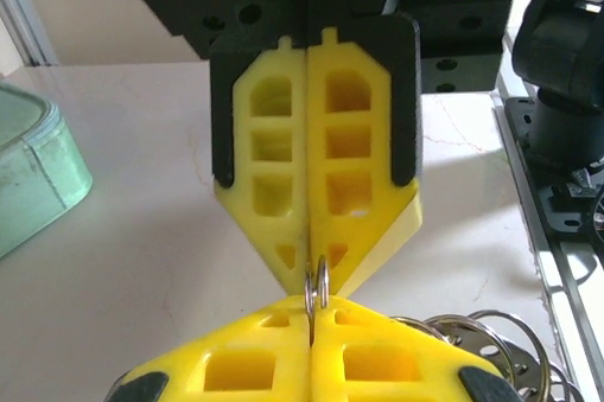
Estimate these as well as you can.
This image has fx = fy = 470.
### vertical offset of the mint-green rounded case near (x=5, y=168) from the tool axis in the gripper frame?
10.6 centimeters down

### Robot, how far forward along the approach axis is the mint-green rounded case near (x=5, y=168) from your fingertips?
25.9 centimeters

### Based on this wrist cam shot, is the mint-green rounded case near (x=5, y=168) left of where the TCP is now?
Yes

